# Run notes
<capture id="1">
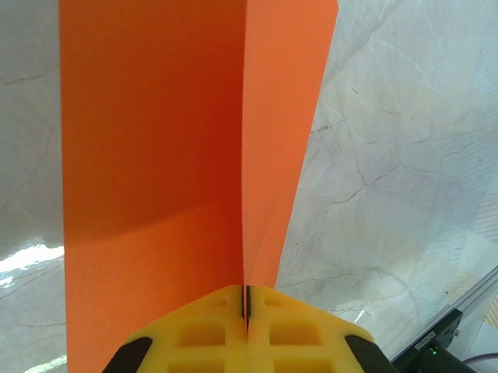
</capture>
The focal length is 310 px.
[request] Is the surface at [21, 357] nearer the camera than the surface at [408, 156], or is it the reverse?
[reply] the surface at [21, 357]
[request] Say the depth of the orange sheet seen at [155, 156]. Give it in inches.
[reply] 4.0 inches
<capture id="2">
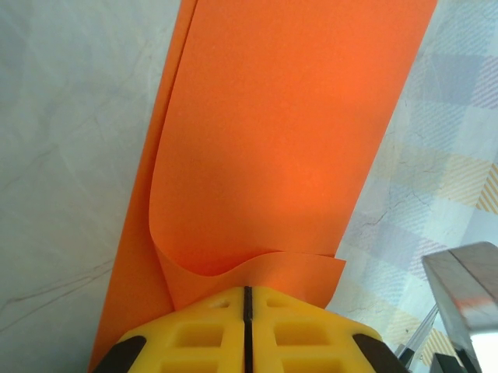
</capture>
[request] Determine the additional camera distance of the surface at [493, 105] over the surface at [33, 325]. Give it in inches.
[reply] 10.1 inches
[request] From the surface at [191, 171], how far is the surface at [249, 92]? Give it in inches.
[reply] 0.9 inches
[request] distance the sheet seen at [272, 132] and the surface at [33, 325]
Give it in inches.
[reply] 2.5 inches
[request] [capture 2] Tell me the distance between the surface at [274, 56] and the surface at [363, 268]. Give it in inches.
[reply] 5.5 inches
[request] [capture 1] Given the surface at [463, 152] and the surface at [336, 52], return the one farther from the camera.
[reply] the surface at [463, 152]
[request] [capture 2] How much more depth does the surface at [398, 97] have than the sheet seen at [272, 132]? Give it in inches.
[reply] 2.0 inches
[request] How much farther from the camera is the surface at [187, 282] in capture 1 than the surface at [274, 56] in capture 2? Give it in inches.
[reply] 2.3 inches
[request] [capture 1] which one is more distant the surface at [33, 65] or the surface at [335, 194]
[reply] the surface at [335, 194]
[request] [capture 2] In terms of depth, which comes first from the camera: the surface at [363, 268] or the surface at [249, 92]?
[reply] the surface at [249, 92]
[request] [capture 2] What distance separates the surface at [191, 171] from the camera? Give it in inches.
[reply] 2.6 inches
